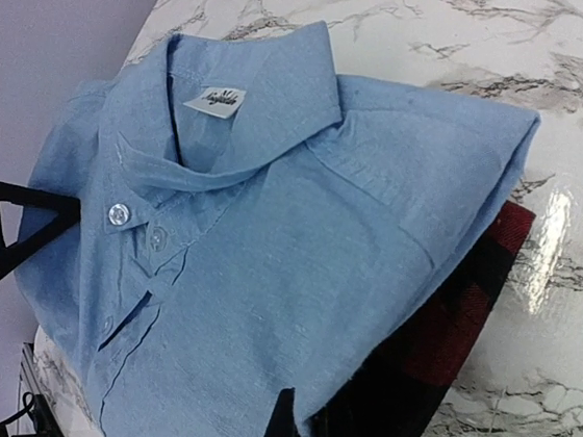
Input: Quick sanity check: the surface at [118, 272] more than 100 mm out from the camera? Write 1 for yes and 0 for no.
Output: 1
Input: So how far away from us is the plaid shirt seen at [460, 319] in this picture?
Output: 142 mm
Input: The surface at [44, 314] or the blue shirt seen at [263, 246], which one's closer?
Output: the blue shirt seen at [263, 246]
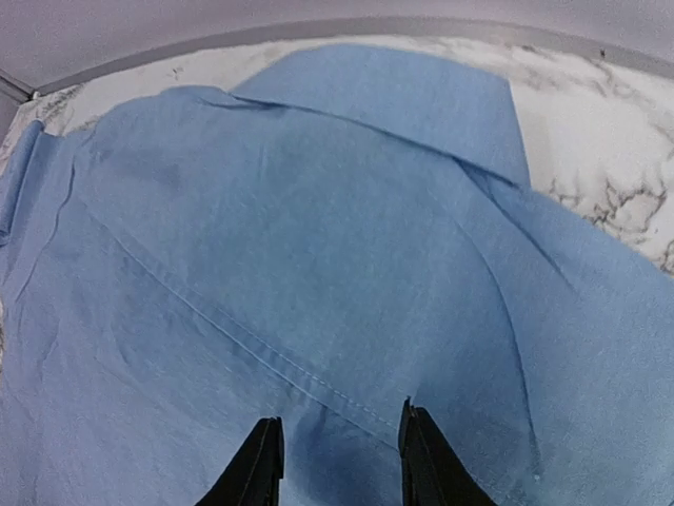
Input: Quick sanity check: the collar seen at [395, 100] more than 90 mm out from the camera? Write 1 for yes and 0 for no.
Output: 1
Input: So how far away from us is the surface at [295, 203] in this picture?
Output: 139 mm
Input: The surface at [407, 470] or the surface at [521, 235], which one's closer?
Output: the surface at [407, 470]
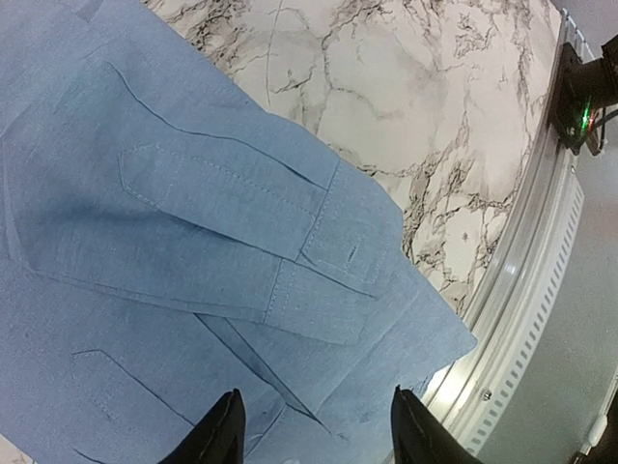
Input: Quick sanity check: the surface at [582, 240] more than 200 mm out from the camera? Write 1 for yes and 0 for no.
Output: 1
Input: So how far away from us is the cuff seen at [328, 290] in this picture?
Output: 182 mm
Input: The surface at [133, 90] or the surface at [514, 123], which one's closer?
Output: the surface at [133, 90]
